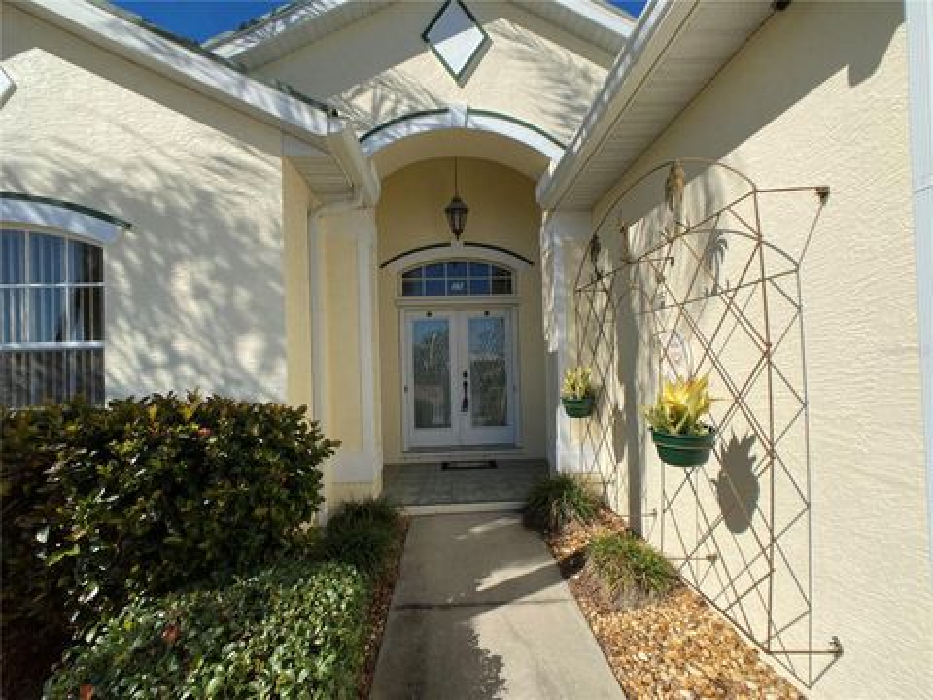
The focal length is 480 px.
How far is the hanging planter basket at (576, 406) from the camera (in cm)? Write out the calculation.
Opposite edges: (562, 406), (595, 405)
Physical span: about 36.6 cm
Span in the image = sqrt((595 - 562)^2 + (406 - 405)^2) = 33 px
Distance from the camera = focal length * physical span / span in the image = 480 * 36.6 / 33 = 532.4 cm
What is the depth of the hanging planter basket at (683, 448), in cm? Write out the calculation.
Opposite edges: (652, 440), (715, 442)
Physical span: about 38.1 cm
Span in the image = sqrt((715 - 652)^2 + (442 - 440)^2) = 63 px
Distance from the camera = focal length * physical span / span in the image = 480 * 38.1 / 63 = 290.3 cm
